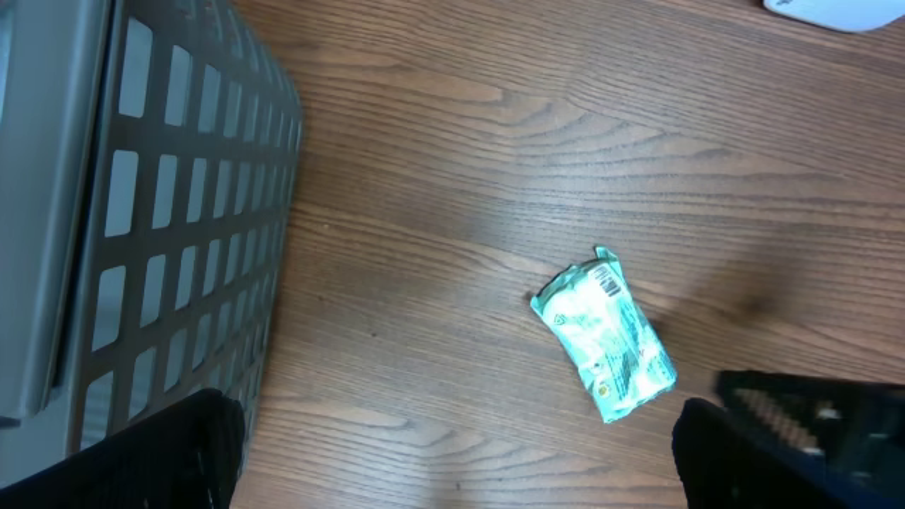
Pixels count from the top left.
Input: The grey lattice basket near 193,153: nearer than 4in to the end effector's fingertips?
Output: No.
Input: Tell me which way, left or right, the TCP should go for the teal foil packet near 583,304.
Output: Going by the photo, right.
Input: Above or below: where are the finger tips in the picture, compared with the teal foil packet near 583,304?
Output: In the picture, the finger tips are below the teal foil packet near 583,304.
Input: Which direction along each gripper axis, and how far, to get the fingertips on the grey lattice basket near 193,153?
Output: It's 0.098m to the left, 0.031m up and 0.101m forward in the gripper's frame.
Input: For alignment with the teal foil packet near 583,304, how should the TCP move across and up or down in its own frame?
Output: To center the teal foil packet near 583,304 on the tool axis, the gripper moves 0.100m to the right and 0.119m down.
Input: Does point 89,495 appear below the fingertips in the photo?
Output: Yes.
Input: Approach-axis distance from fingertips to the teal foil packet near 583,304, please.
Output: 0.234m ahead.
